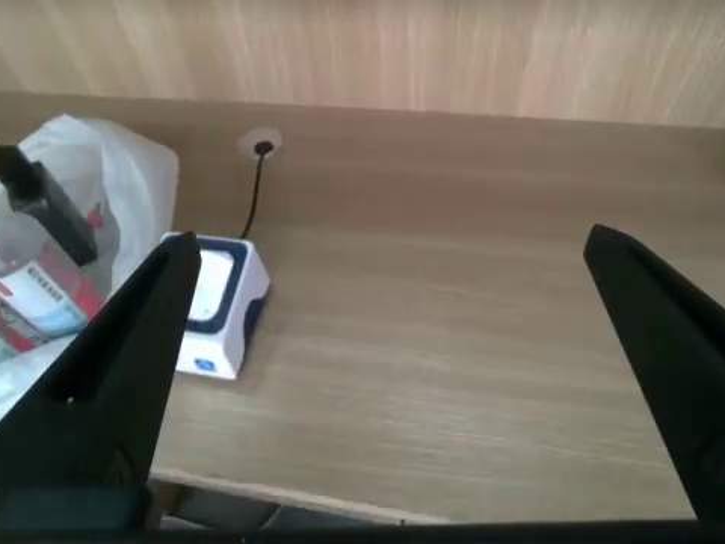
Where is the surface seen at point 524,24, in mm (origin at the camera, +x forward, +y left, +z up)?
(527, -173, 263)

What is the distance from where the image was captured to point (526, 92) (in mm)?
596

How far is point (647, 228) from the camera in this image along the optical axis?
1.692 ft

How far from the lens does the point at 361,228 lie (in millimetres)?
535

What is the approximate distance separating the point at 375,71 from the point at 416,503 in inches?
19.03

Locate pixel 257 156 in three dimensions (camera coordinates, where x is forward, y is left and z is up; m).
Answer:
(0.612, 0.131, 0.144)

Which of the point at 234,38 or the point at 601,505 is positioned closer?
the point at 601,505

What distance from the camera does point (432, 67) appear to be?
58.8 centimetres

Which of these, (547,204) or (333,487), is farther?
(547,204)

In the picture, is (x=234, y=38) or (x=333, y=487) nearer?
(x=333, y=487)

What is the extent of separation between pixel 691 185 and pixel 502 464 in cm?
38.7

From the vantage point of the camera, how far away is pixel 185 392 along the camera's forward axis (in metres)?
0.43

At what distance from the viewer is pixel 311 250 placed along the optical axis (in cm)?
52.1

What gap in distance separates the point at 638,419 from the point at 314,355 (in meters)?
0.27

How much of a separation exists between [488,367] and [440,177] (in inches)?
9.39

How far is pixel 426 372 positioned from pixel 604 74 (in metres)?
0.40

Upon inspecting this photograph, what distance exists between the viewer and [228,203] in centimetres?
56.7

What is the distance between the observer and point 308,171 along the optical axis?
59.1 centimetres

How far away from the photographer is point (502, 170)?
22.68 inches

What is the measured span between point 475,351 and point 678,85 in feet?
1.29

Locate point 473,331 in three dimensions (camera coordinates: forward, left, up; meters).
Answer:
(0.456, -0.102, -0.055)
